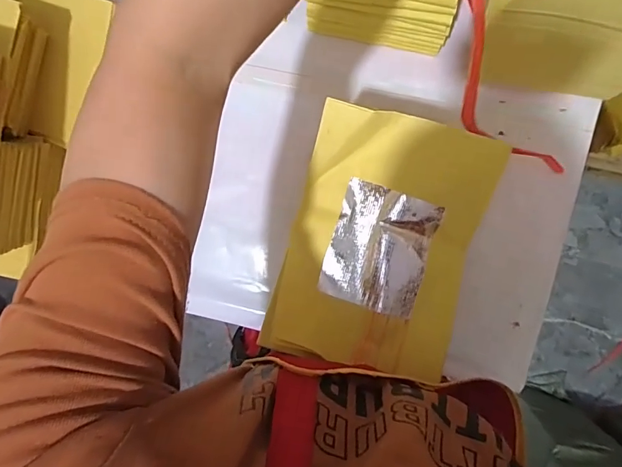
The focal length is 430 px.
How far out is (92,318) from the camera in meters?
0.166

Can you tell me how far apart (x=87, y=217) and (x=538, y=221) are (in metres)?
0.507

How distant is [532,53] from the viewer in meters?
0.444

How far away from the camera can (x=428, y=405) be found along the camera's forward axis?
0.266 m

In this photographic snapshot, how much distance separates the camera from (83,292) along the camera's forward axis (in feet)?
0.547

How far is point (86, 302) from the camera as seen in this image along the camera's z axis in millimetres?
166

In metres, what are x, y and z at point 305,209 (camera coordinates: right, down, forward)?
(-0.005, -0.021, 0.384)

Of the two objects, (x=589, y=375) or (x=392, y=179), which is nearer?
(x=392, y=179)

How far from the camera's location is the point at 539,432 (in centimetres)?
112.6

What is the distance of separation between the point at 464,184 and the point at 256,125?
288 mm

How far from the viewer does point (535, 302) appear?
52.7 cm

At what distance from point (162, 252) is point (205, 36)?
96mm

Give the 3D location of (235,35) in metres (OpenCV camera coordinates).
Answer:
(-0.035, -0.092, 0.200)

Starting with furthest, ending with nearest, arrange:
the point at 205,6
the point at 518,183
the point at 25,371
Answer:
the point at 518,183 > the point at 205,6 > the point at 25,371

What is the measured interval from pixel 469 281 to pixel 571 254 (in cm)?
109.0

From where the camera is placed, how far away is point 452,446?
252 millimetres

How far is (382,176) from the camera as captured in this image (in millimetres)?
372

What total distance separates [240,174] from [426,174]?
0.879 feet

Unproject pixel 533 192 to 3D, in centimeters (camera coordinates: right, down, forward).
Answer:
(26.8, -4.9, 52.1)

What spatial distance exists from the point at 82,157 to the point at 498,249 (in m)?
0.478

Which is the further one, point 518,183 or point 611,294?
point 611,294

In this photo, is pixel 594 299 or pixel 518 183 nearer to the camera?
pixel 518 183

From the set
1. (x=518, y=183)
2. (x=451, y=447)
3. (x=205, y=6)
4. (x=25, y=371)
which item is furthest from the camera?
(x=518, y=183)
